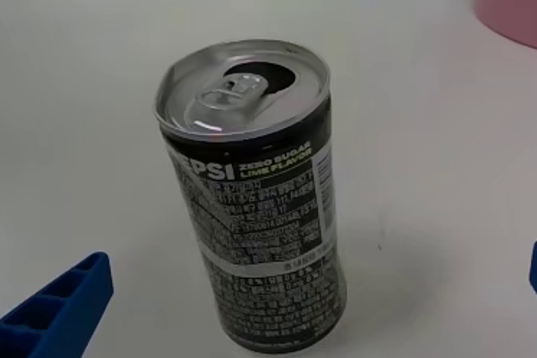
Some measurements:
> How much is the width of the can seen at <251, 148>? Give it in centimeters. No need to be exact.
around 5 cm
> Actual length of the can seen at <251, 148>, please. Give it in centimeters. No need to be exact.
around 11 cm
